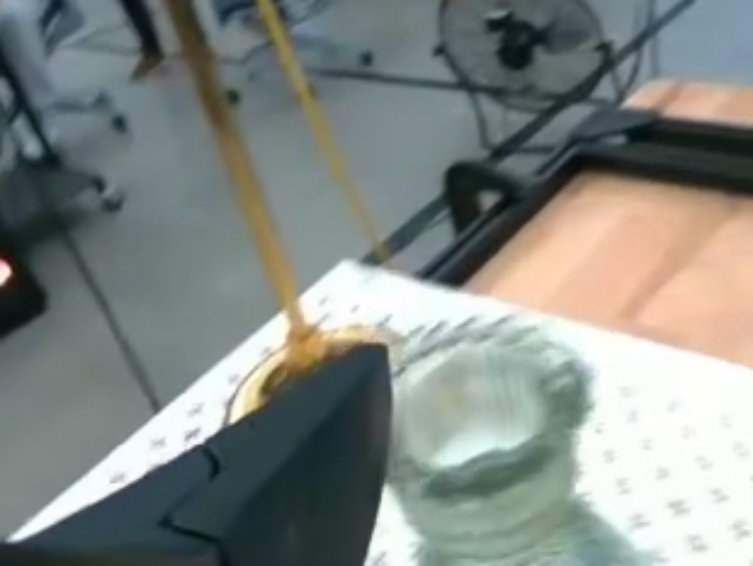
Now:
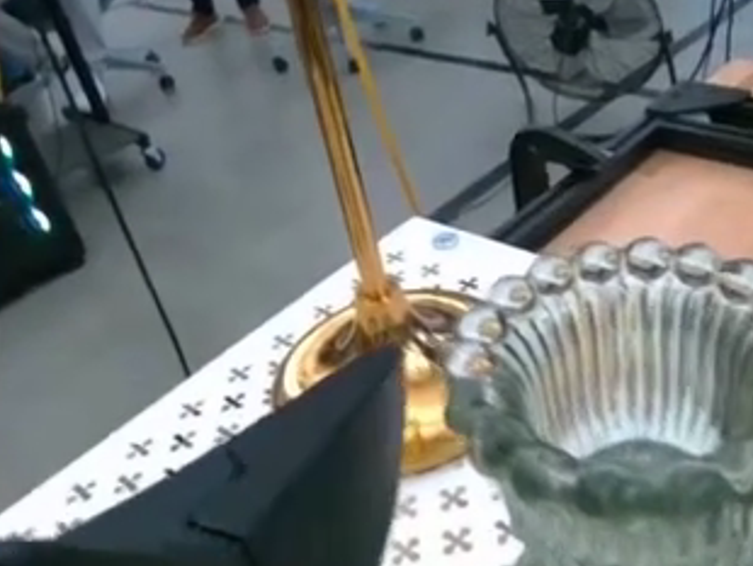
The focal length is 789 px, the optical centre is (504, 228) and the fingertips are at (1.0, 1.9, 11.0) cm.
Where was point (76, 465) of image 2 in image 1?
[53, 505]
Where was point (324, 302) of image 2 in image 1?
[267, 342]
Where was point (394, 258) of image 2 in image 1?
[322, 302]
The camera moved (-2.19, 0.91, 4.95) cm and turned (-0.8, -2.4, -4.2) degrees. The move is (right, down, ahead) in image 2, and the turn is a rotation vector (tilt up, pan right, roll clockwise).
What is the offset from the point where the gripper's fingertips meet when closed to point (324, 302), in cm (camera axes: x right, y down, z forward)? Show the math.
Match in image 1: (267, 342)
Lens distortion: small
Without the rotation = (267, 342) rotated by (0.8, 2.4, 4.2) degrees = (296, 313)
Disparity in x = 296 - 324 = -28 px
Pixels from centre = 296 - 504 = -208 px
Depth = (focal length * move right - pixels from centre * move ahead) / disparity = (789 * (-2.19) - (-208) * 4.95) / (-28) = (-1727.91 - (-1029.6)) / (-28) = -698.31 / (-28) = 24.9 cm
Right of the camera = (x - centre x) * depth / focal length = (324 - 504) * 24.9 / 789 = -5.7 cm
Down from the camera = (y - centre y) * depth / focal length = (302 - 228) * 24.9 / 789 = 2.3 cm
From the fingertips = (right, down, depth) - fingertips = (-5.7, 2.3, 24.9) - (1.0, 1.9, 11.0) = (-6.7, 0.4, 13.9) cm
If I closed now, would that point be between the fingertips? no
